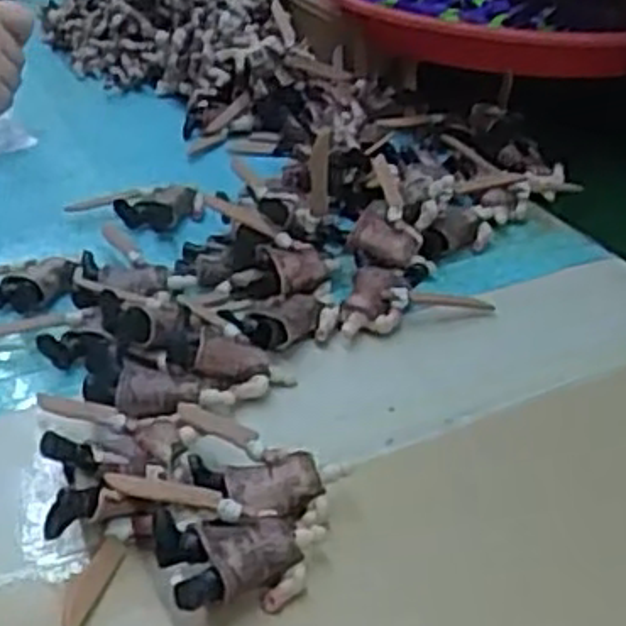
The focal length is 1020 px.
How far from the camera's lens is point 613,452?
40.7 cm

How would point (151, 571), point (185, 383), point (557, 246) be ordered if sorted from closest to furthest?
point (151, 571), point (185, 383), point (557, 246)

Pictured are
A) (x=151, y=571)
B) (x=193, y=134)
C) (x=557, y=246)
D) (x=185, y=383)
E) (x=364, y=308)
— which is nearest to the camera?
(x=151, y=571)

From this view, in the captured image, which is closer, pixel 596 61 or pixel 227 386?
pixel 227 386

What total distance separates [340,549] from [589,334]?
17.7 centimetres

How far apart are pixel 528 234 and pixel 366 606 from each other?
27.7 cm

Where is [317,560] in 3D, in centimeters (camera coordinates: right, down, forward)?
(0.2, 8.7, 36.3)

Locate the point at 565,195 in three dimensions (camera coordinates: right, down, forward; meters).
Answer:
(0.149, -0.069, 0.597)

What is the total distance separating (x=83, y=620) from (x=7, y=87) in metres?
0.440

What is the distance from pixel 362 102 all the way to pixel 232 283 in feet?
0.713

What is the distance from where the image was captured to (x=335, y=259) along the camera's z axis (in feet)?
1.704

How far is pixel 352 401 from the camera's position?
0.450m

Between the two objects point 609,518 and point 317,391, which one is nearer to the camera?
point 609,518

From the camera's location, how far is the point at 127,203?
1.912 feet

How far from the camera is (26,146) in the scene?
0.706 m

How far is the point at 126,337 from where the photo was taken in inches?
18.08

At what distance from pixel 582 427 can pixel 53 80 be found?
57.6cm

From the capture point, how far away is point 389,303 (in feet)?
1.596

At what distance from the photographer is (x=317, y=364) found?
471 mm

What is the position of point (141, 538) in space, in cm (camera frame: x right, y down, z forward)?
(-6.2, 8.2, 37.3)

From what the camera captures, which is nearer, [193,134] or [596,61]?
[596,61]

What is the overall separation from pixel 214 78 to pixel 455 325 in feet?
0.977

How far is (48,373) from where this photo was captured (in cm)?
47.0
